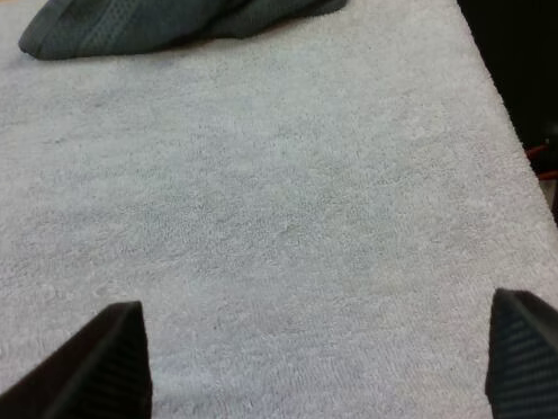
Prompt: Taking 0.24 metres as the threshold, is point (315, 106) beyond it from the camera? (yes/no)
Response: Yes

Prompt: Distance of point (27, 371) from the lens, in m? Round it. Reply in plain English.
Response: Point (27, 371) has a depth from the camera of 0.39 metres.

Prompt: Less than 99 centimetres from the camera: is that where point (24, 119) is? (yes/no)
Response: Yes

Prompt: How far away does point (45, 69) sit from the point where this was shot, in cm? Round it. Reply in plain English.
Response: From where the picture was taken, point (45, 69) is about 58 centimetres away.

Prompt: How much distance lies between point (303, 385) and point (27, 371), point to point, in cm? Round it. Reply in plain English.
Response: In the real scene, point (303, 385) and point (27, 371) are separated by 16 centimetres, point to point.

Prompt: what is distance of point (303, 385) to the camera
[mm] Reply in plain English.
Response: The depth of point (303, 385) is 357 millimetres.

